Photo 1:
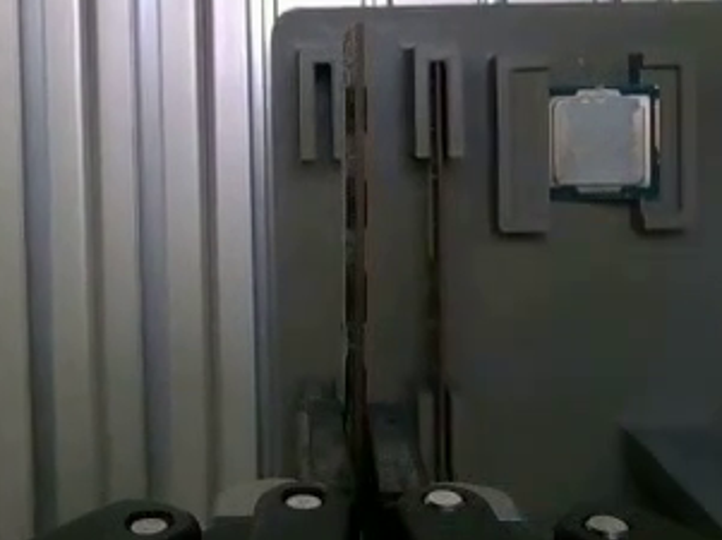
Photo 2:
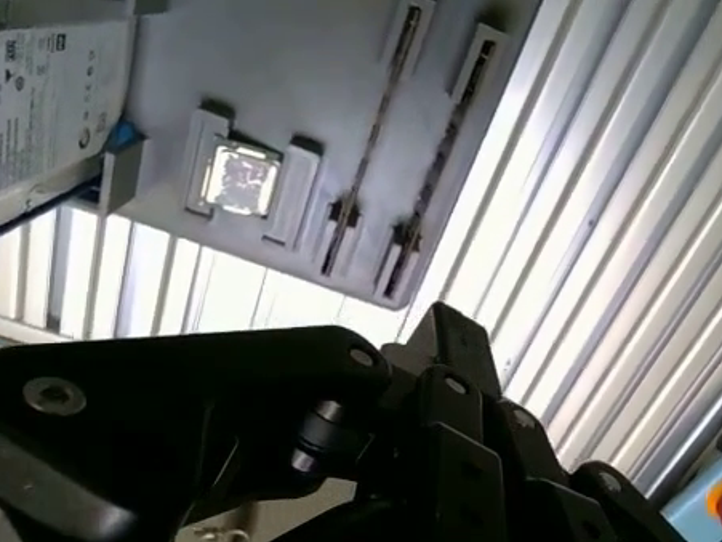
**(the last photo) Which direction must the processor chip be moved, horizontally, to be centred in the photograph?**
Right

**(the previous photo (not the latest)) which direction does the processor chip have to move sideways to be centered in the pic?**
Left

